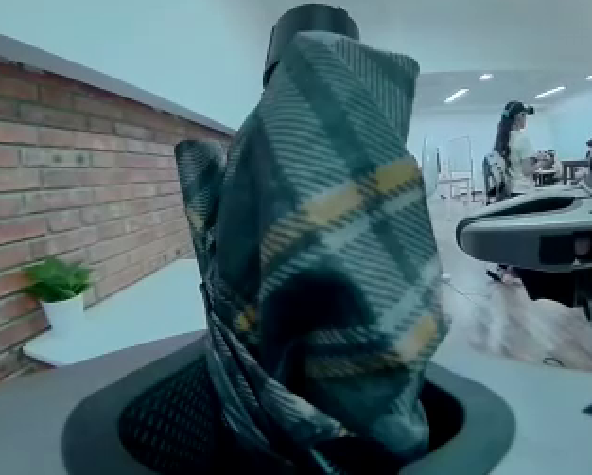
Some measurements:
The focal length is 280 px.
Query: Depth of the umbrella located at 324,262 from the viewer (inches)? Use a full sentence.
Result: Measured from the camera, the umbrella located at 324,262 is 2.9 in away.
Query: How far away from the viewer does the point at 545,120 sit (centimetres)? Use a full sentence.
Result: The camera sees the point at 545,120 at a depth of 370.8 cm.
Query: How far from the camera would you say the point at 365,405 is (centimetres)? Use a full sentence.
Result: From where the picture was taken, the point at 365,405 is about 7.7 cm away.
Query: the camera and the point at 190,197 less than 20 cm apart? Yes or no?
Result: yes
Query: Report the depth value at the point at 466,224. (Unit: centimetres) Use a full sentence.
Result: From the lens, the point at 466,224 is about 19.2 cm away.
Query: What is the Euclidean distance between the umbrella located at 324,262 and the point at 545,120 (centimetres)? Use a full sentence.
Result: Taking depth into account, the umbrella located at 324,262 and the point at 545,120 are 589.9 cm apart.
